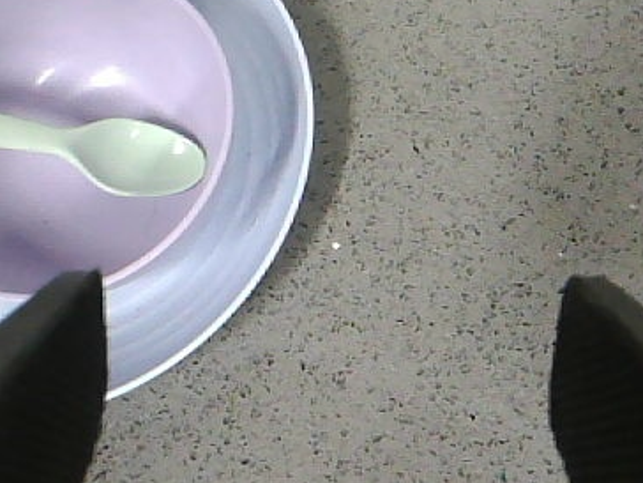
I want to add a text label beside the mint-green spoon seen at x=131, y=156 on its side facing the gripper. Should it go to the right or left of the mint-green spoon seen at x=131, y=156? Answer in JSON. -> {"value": "right"}
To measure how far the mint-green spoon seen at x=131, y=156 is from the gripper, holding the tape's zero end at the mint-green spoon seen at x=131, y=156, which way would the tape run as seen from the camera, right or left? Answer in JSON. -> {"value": "right"}
